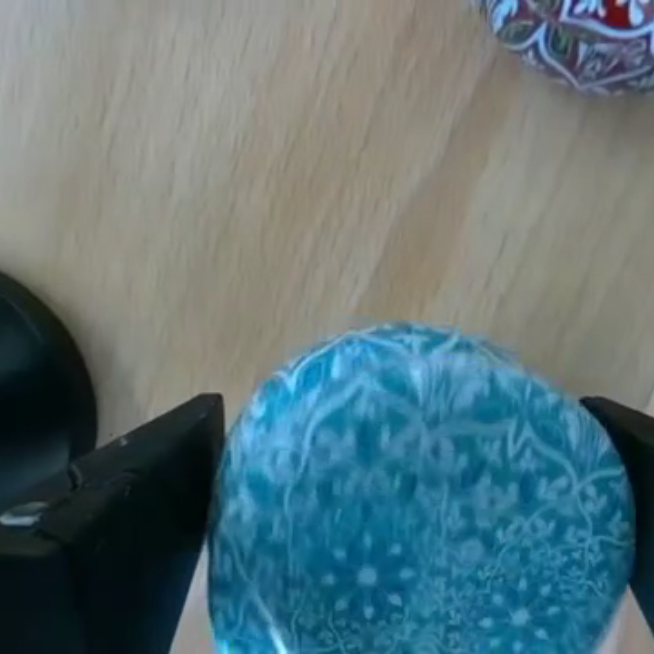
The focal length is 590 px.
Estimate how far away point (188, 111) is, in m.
0.265
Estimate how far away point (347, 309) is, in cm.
27.4
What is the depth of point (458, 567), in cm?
7.7
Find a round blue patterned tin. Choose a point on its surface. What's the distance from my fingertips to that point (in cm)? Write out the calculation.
Where the fingertips would meet: at (404, 436), depth ≈ 11.0 cm
Round blue patterned tin: at (424, 535), depth ≈ 7.6 cm
Forward = object depth - fingertip depth = 7.6 - 11.0 = -3.4 cm
Right of the fingertips ≈ 0.0 cm
Down from the fingertips ≈ 0.7 cm
Total distance = √(forward² + right² + down²) = √((-3.4)² + 0.0² + 0.7²) = 3.5 cm
